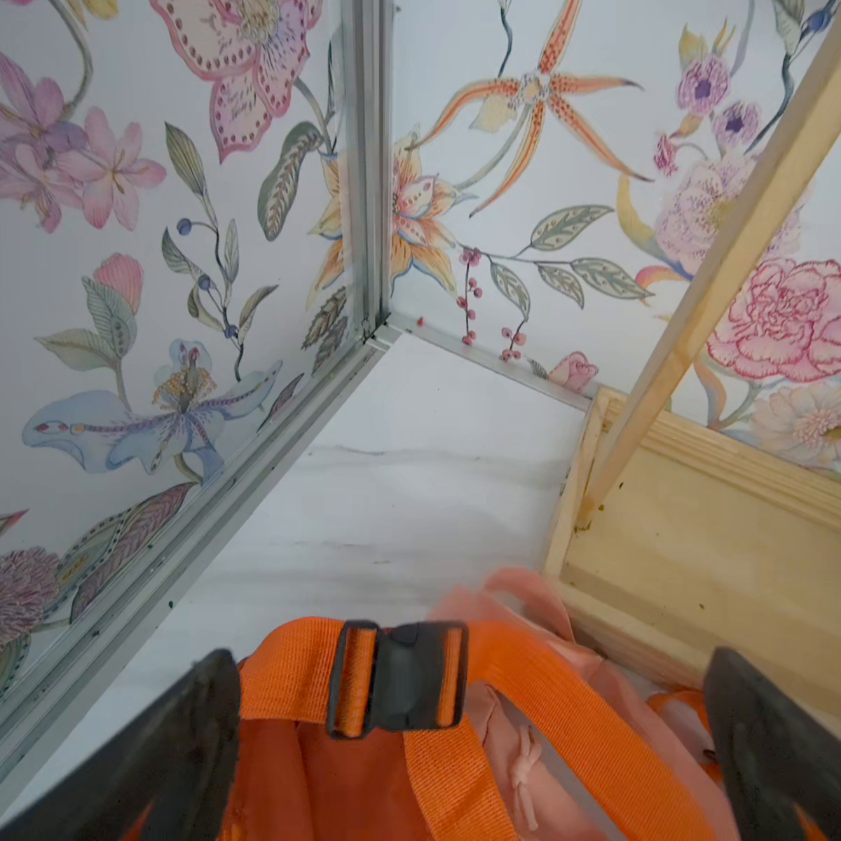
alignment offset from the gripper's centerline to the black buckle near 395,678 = left: 3.5 cm and down: 10.4 cm
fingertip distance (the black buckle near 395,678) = 13.2 cm
